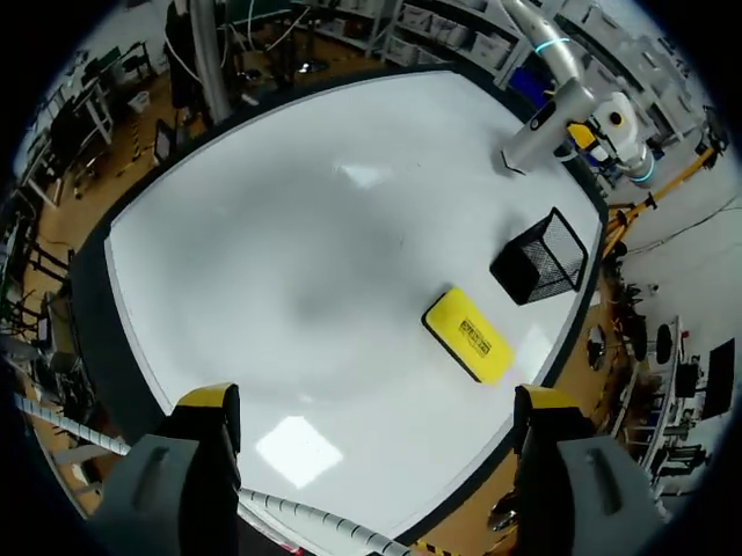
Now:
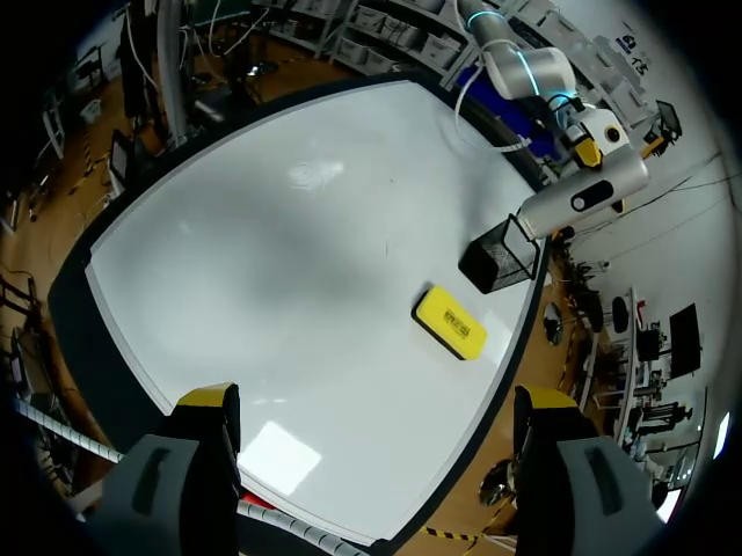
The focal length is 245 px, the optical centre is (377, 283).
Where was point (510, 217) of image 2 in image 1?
[553, 211]
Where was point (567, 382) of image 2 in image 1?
[601, 411]
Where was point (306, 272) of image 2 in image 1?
[306, 259]
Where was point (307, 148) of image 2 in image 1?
[329, 133]
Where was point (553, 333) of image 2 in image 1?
[595, 357]
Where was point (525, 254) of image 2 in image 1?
[571, 260]
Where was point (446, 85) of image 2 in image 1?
[499, 85]
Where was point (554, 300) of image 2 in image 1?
[601, 322]
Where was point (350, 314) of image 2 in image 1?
[349, 310]
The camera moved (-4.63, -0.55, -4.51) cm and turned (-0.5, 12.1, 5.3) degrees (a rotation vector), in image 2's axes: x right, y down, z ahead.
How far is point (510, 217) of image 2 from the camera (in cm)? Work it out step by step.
Same point in image 1: (553, 211)
Lens distortion: too large to triangulate
Depth ~ 30.4 cm
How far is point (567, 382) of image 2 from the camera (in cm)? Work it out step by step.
Same point in image 1: (601, 411)
Lens distortion: too large to triangulate
Depth ~ 160.7 cm
